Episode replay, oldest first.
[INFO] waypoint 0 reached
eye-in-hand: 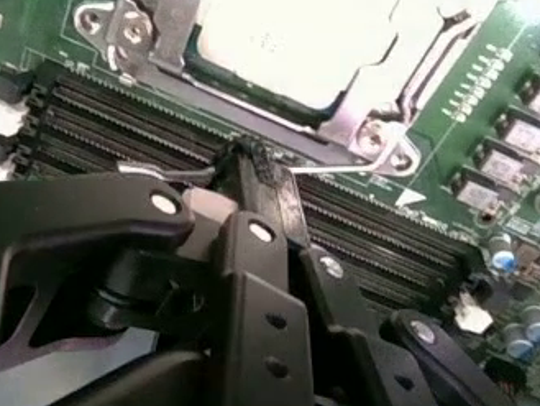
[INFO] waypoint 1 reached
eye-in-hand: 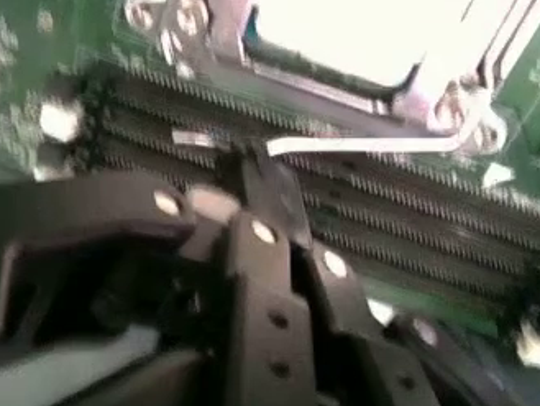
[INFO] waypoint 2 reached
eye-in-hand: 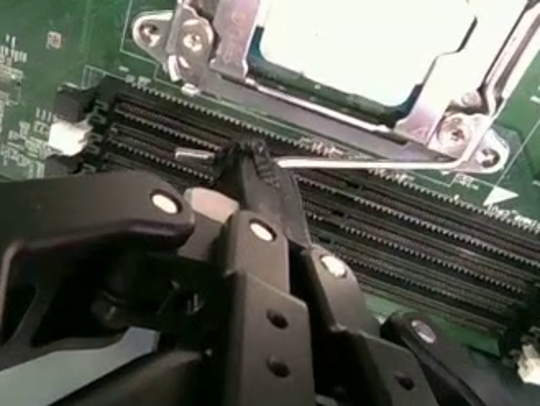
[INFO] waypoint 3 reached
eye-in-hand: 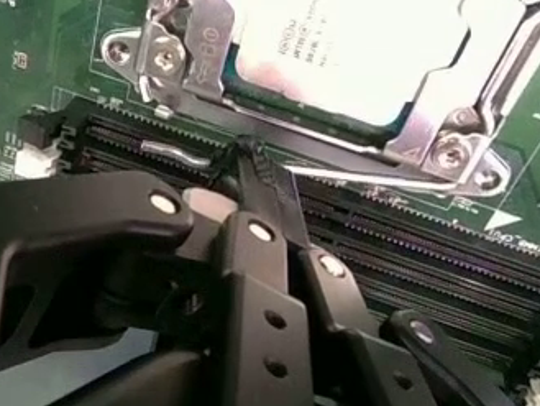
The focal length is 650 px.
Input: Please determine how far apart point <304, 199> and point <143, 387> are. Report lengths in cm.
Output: 9.6 cm.
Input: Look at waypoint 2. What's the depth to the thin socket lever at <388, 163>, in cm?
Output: 18.1 cm.
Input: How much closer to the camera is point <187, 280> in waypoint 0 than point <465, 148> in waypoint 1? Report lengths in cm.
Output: 6.5 cm.
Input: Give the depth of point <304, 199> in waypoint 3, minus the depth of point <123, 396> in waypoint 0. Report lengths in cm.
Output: 9.4 cm.
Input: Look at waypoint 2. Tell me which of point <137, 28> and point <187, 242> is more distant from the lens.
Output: Point <137, 28>.
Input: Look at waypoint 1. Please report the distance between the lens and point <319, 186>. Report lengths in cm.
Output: 18.9 cm.
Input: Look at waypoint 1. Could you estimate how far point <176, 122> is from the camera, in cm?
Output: 18.1 cm.
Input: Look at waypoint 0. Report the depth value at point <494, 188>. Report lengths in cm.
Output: 18.8 cm.
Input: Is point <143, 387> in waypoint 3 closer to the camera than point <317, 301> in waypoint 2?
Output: Yep.
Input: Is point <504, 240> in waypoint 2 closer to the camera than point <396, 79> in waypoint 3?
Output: Nope.
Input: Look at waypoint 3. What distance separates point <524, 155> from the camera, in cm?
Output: 16.0 cm.
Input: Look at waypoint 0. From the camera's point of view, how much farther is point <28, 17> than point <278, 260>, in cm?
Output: 5.8 cm.
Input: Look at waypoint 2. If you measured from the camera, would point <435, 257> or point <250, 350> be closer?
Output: Point <250, 350>.
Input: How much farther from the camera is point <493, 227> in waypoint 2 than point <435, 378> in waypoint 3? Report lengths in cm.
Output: 7.2 cm.
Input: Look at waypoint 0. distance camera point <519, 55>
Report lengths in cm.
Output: 17.2 cm.
